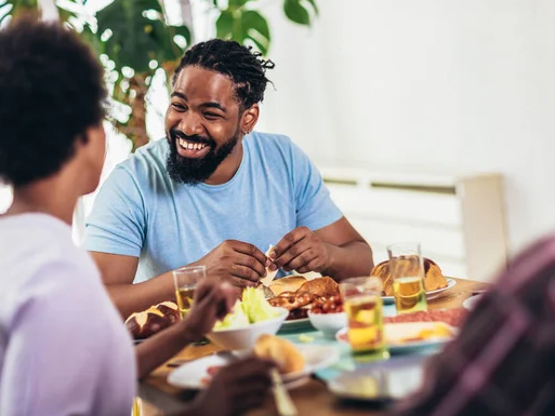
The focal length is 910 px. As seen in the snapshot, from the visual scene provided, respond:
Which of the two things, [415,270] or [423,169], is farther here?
[423,169]

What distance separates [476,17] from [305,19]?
917 mm

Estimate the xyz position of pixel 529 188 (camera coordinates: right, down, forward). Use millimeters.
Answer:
(954, -74, 3455)

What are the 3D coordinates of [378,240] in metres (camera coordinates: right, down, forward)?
(0.46, 0.15, 4.14)

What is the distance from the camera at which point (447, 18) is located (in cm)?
377

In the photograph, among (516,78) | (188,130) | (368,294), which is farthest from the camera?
(516,78)

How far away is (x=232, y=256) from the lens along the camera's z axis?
6.84 feet

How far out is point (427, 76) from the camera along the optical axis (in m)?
3.95

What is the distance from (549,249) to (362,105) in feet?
12.2

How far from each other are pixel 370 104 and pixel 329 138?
1.35 feet

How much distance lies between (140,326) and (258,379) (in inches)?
22.2

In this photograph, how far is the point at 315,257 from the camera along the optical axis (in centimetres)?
227

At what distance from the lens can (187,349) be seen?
179 cm

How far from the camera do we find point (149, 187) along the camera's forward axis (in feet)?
8.02

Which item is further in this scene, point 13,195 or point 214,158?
point 214,158

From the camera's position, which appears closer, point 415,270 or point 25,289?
point 25,289

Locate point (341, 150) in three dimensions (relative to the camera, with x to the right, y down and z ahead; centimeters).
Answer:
(33, -29, 467)

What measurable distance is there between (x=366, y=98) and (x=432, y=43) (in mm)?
603

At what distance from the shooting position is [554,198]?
3.35 m

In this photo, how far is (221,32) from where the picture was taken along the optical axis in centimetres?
408

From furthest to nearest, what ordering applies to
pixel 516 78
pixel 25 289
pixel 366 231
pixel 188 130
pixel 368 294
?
1. pixel 366 231
2. pixel 516 78
3. pixel 188 130
4. pixel 368 294
5. pixel 25 289

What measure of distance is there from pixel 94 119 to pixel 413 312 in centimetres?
73

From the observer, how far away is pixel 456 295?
200cm
